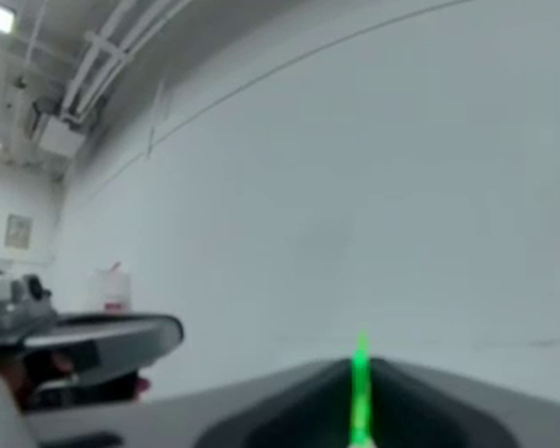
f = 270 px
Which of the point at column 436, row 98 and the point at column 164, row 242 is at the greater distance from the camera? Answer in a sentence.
I'd go with the point at column 164, row 242.
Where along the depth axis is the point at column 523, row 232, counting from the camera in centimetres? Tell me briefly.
Estimated at 42.0 cm.
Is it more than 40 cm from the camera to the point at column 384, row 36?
Yes.
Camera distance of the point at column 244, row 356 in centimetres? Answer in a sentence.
The point at column 244, row 356 sits about 90.7 cm away.
